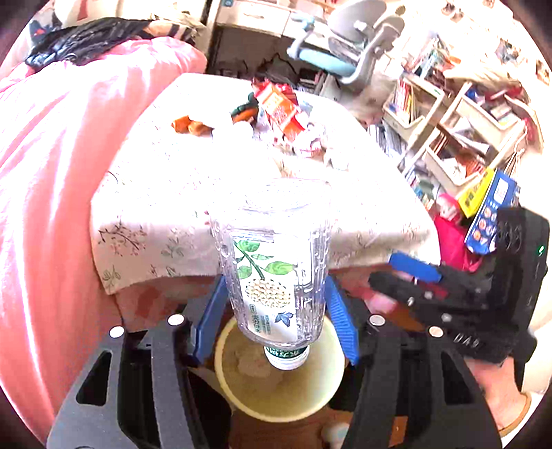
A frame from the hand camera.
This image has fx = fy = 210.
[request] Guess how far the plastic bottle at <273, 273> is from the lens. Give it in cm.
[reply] 9.3
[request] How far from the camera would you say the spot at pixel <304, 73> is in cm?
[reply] 153.2
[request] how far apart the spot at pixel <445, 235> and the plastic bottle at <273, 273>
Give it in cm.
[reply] 79.1
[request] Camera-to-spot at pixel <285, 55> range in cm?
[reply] 138.9
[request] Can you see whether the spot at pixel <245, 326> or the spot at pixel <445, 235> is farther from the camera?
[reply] spot at pixel <445, 235>
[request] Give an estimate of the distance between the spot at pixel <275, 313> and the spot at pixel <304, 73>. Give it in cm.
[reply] 201.1
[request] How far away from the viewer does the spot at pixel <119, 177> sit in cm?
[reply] 18.1
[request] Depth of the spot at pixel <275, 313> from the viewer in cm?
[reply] 10.6
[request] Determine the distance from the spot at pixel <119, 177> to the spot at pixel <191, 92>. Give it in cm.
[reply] 29.1
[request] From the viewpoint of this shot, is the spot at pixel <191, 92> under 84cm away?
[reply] yes
